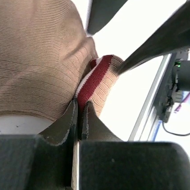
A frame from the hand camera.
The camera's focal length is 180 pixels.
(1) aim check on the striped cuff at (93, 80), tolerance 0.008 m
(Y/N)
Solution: N
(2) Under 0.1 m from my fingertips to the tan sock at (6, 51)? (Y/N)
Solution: Y
